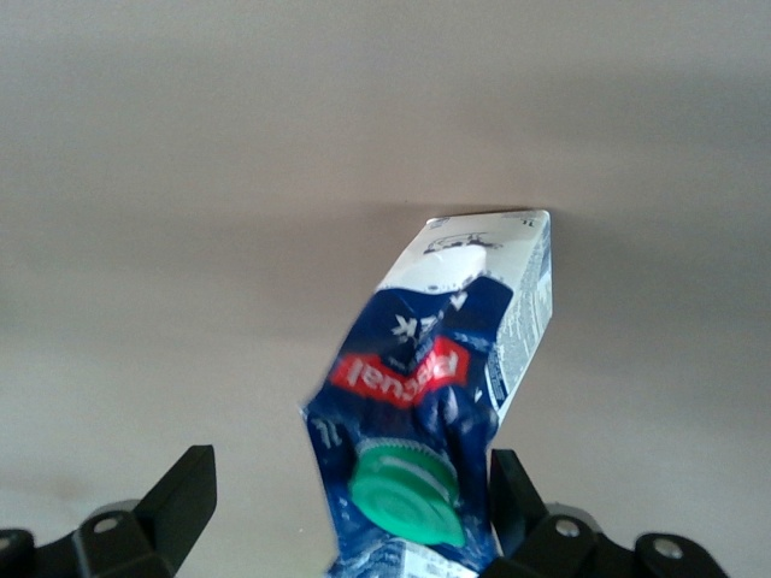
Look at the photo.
Input: Can you estimate how wide the green cap near (402, 484) actually is?
A) 5.7 cm B) 3.3 cm
Output: B
Input: Can you tell how far the green cap near (402, 484) is from the camera?
A) 7.4 cm B) 26.5 cm C) 14.1 cm
Output: C
